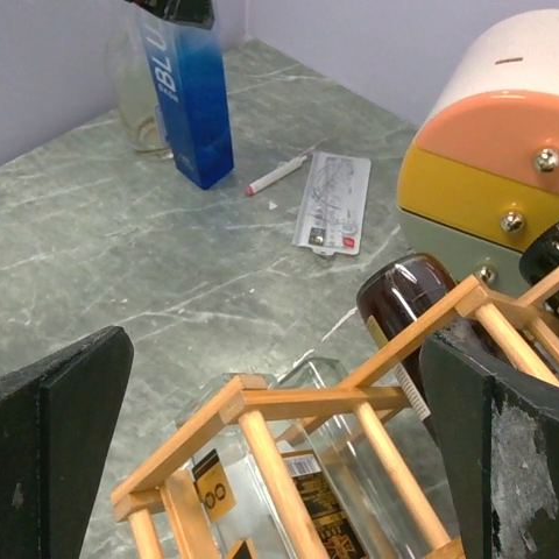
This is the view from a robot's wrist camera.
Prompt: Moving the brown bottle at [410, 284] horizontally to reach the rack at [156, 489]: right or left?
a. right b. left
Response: b. left

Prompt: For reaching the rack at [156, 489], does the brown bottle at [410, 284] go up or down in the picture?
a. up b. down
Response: b. down

